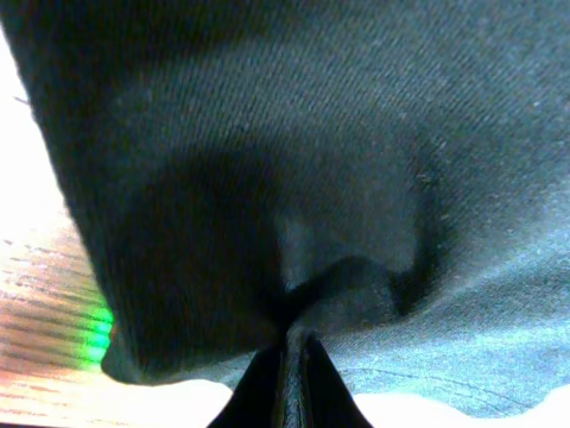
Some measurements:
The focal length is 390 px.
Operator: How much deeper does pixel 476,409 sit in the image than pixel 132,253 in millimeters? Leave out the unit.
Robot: 82
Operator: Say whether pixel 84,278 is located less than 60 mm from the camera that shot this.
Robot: no
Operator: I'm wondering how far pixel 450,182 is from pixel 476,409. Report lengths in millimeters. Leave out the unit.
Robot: 131
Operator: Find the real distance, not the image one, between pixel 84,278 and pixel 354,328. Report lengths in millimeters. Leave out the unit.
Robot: 60
